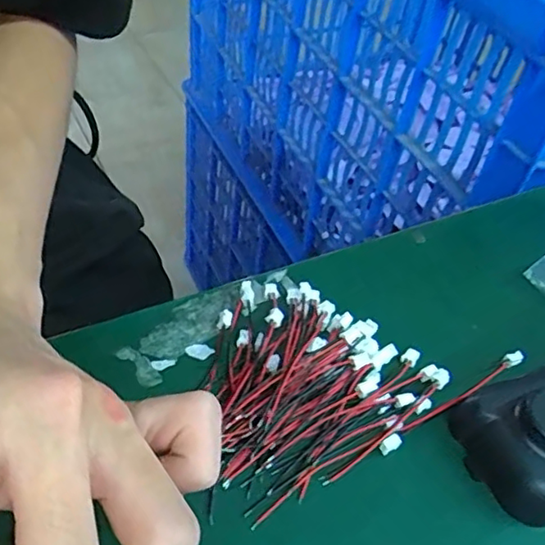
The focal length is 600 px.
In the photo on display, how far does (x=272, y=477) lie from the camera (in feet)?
0.69

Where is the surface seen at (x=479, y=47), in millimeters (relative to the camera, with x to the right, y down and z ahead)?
(137, -149, 407)

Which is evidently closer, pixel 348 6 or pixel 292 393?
pixel 292 393

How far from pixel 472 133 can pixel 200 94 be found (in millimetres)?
560

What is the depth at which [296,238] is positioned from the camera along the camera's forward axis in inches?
30.00

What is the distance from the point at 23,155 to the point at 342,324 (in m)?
0.16

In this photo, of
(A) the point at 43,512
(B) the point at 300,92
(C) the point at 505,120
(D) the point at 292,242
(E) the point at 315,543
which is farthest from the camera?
(D) the point at 292,242

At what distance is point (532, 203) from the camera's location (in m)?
0.35

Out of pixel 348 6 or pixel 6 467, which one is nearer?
pixel 6 467

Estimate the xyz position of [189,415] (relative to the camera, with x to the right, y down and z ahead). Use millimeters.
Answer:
(-24, 41, 172)

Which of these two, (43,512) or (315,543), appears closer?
(43,512)

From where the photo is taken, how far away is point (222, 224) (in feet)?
3.26

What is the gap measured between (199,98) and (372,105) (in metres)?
0.44

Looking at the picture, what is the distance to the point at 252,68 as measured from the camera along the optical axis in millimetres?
735

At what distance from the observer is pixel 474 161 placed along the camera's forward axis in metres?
0.45

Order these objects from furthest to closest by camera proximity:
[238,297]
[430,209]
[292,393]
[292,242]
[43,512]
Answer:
[292,242]
[430,209]
[238,297]
[292,393]
[43,512]

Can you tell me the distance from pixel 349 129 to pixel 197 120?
1.401 ft

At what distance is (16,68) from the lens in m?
0.29

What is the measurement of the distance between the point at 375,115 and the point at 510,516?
1.309 feet

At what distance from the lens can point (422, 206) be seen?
1.703 ft

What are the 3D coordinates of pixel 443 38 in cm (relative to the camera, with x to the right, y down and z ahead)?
(12.3, -16.7, 43.9)

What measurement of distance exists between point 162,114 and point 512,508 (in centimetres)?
152.8

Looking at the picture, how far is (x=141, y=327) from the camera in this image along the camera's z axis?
25.2 cm
